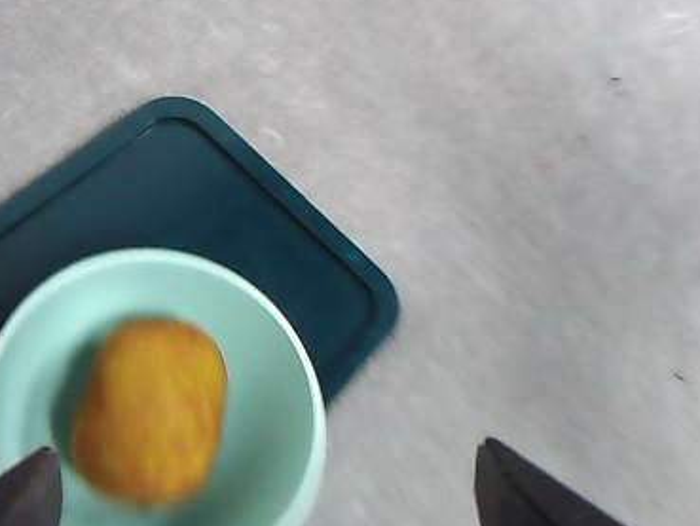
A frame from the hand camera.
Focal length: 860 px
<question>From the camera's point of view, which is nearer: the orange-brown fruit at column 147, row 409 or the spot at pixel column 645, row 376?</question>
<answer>the orange-brown fruit at column 147, row 409</answer>
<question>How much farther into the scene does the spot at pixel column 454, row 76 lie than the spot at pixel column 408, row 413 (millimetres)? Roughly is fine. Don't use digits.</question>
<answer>one hundred twelve millimetres</answer>
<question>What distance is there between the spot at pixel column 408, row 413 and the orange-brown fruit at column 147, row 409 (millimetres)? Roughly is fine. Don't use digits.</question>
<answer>one hundred forty-two millimetres</answer>
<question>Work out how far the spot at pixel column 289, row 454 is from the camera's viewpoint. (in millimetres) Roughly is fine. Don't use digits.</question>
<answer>three hundred twenty-three millimetres</answer>
